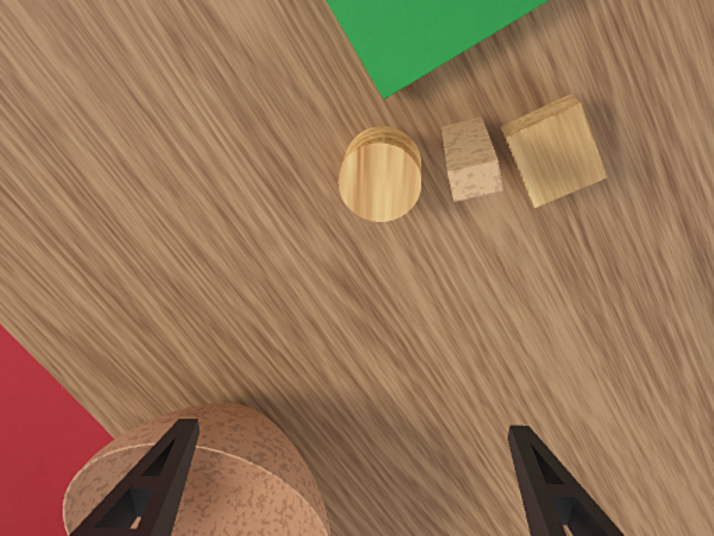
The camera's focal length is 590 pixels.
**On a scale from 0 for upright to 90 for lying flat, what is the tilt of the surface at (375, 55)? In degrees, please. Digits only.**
90

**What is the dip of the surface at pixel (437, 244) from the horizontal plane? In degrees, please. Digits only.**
0

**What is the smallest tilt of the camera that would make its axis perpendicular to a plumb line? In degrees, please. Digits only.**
61

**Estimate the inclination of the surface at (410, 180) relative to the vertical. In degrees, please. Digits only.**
90

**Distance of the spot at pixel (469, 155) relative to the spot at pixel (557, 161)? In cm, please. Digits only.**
6

